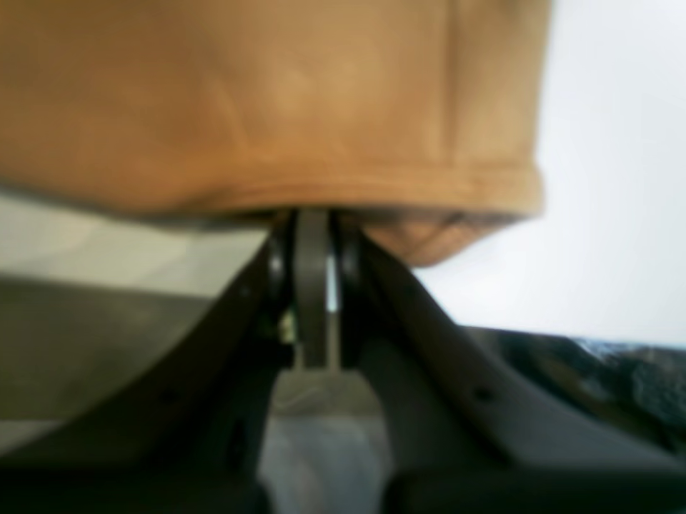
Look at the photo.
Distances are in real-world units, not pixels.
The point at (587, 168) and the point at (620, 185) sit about 0.020 m from each other.
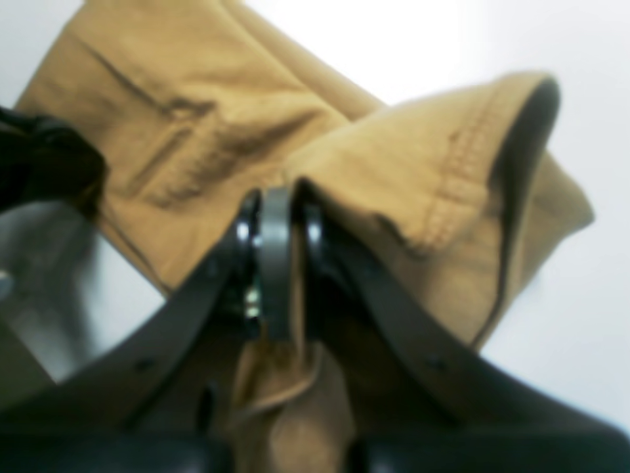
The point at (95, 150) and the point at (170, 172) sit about 0.048 m from each other.
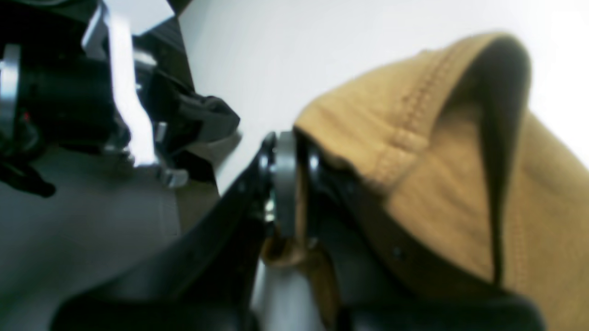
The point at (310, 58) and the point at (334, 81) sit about 0.041 m from each other.
